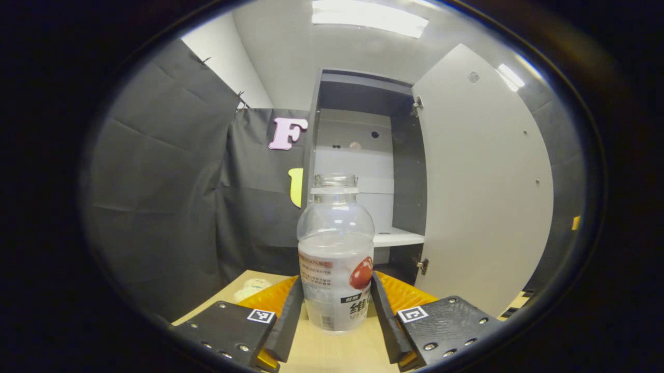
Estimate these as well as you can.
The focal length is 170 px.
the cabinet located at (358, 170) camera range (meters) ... 0.77
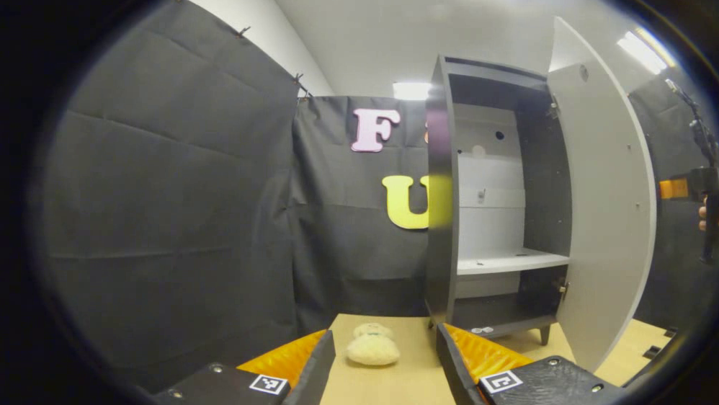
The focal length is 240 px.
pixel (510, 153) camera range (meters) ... 0.78
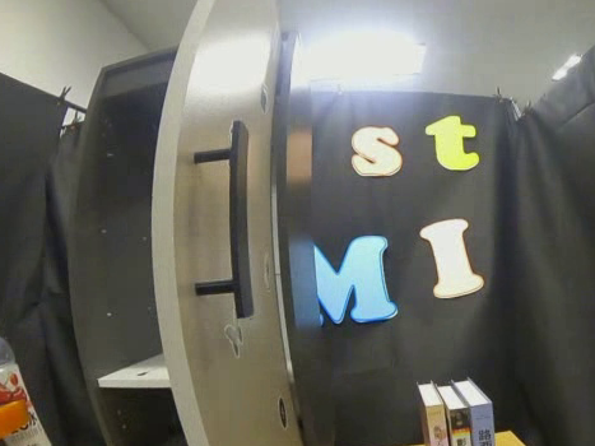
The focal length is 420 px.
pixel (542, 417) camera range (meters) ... 0.86
